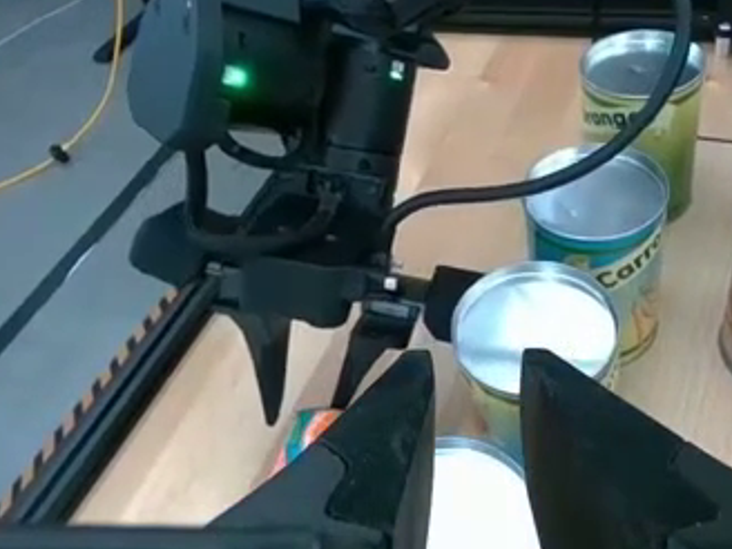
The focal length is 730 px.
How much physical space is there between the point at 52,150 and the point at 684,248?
8.092 feet

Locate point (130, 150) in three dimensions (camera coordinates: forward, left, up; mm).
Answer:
(2436, 779, 414)

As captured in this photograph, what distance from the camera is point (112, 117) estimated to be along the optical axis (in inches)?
103.02

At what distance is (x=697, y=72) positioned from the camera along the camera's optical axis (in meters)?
0.385

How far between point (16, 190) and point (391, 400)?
2.629 metres

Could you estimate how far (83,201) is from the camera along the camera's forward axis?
2289 millimetres

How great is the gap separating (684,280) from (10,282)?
80.72 inches

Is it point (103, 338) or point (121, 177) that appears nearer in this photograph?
point (103, 338)

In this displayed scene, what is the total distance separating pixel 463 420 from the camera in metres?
0.436

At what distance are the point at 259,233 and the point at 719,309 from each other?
27.5cm

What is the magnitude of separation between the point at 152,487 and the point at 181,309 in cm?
12.8

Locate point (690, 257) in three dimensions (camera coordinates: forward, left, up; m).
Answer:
(0.448, -0.207, 0.011)

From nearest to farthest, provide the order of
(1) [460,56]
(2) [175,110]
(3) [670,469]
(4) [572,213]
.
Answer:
(3) [670,469] < (2) [175,110] < (4) [572,213] < (1) [460,56]

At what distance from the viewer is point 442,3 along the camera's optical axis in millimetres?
321

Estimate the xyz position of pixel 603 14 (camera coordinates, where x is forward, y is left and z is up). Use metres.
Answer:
(0.675, -0.230, 0.251)

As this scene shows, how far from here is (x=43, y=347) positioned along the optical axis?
188.3cm

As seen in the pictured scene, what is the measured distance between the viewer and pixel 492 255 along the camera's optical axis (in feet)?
1.705

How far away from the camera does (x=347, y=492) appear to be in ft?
0.211

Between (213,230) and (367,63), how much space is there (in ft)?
0.340

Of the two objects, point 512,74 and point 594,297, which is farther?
point 512,74

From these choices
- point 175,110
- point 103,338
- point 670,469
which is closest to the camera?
point 670,469

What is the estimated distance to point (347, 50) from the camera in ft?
1.029
